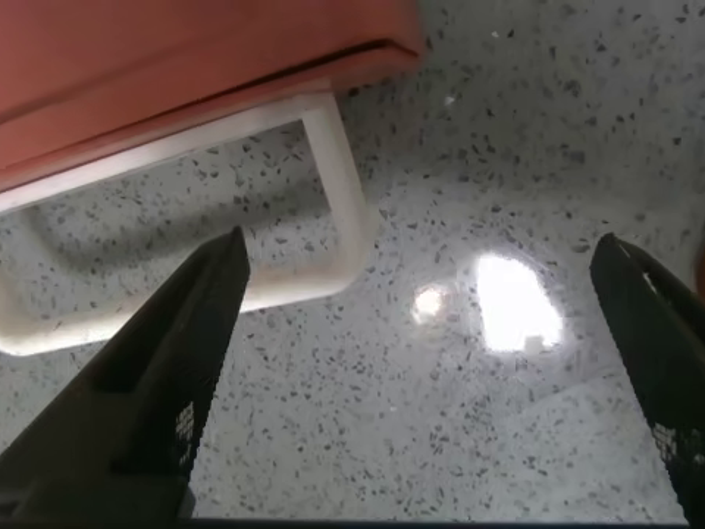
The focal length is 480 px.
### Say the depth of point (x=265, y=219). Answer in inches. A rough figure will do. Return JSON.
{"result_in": 7}

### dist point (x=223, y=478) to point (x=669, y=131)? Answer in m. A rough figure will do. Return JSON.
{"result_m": 0.24}

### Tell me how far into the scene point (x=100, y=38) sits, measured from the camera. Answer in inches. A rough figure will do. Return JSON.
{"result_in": 4}

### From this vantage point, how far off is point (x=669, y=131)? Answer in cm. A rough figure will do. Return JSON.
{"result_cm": 14}

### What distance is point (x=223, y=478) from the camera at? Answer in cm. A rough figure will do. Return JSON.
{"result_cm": 24}

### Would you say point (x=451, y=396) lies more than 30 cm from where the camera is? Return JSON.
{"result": false}

